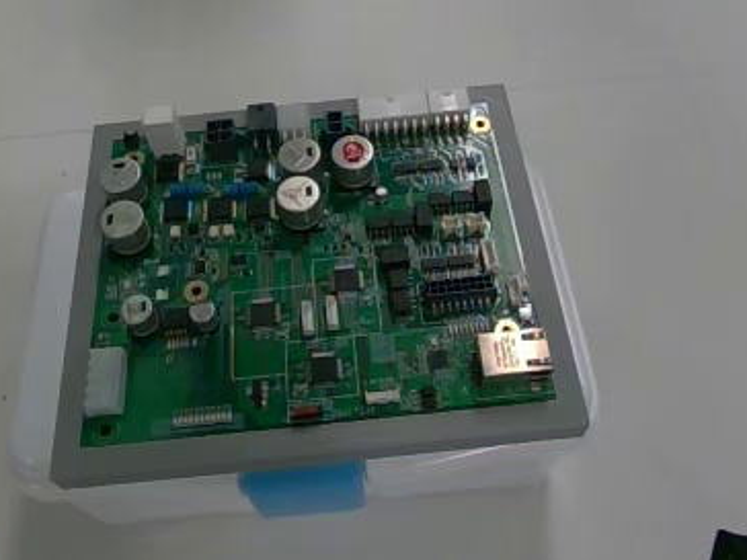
the board observed depth:
0.32 meters
the board - width:
0.17 meters
